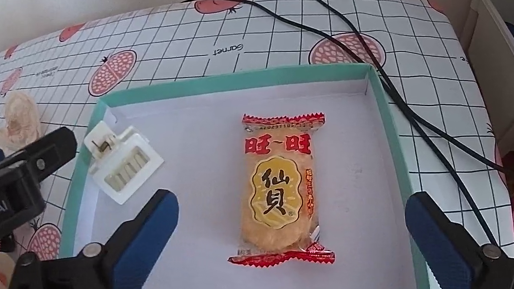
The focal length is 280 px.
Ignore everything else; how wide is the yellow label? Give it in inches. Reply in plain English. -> The width across the yellow label works out to 1.0 in.
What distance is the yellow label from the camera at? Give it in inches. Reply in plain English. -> Along the camera's viewing axis, the yellow label is 5.6 in out.
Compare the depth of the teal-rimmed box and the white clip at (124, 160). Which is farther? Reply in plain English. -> Of the teal-rimmed box and the white clip at (124, 160), the camera is farther from the teal-rimmed box.
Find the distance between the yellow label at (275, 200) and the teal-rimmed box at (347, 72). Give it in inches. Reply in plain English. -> The yellow label at (275, 200) and the teal-rimmed box at (347, 72) sit about 4.1 in from each other.
